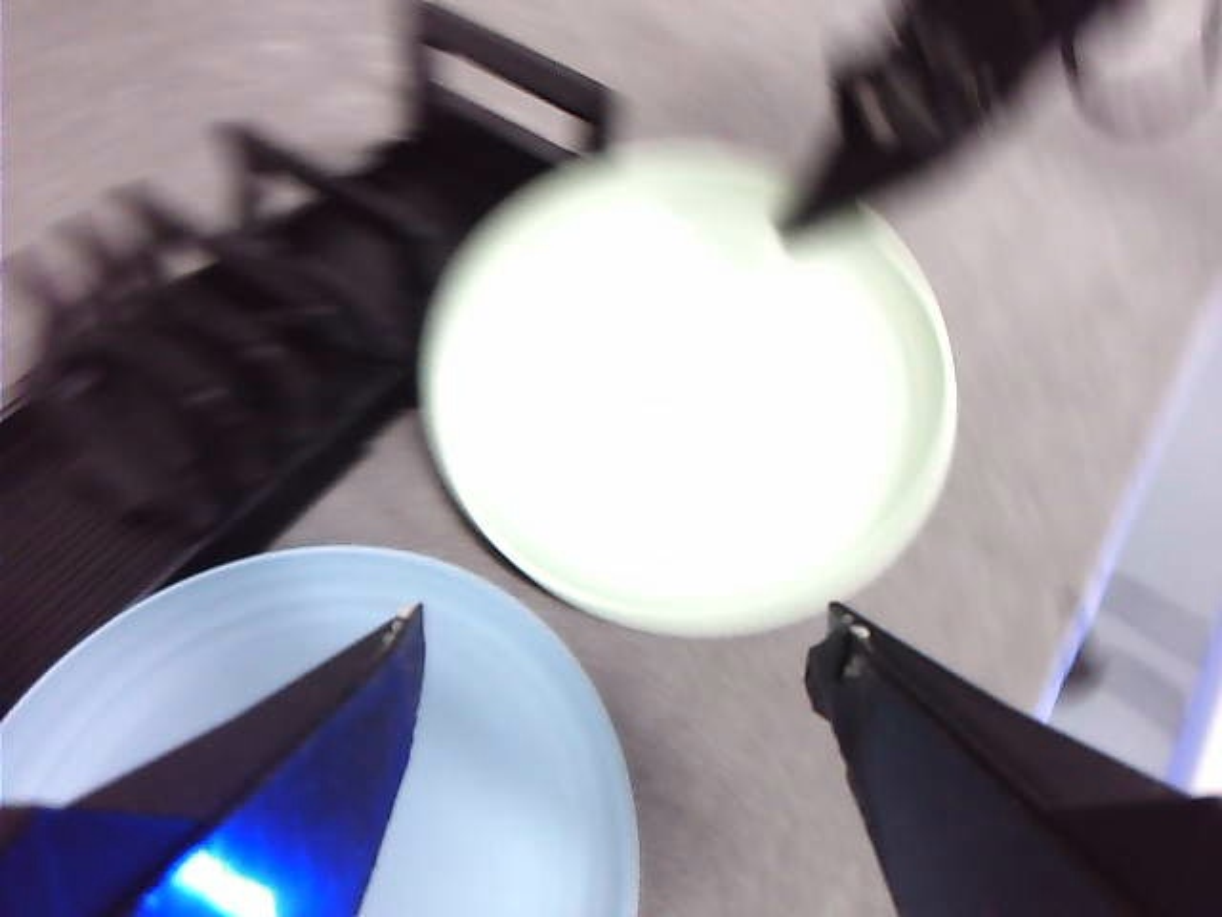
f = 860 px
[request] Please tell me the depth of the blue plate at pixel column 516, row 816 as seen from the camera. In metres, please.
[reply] I'd say 0.276 metres.
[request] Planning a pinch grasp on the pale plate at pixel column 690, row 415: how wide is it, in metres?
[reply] It measures about 0.216 metres.
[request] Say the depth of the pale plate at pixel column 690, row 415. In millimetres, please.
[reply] Around 365 millimetres.
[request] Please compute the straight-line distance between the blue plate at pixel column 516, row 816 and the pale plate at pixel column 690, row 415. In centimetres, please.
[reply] The distance is about 17.1 centimetres.
